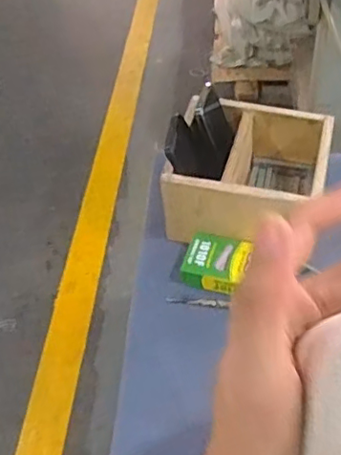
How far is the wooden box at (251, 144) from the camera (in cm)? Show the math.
Endpoints: (162, 170), (327, 170)
Real size ≈ 24.9 cm
Size in the image = 327 − 162 = 165 px
Focal length ≈ 590 px
Distance = focal length × real size ÷ size in the image = 590 × 24.9 ÷ 165 = 89.0 cm
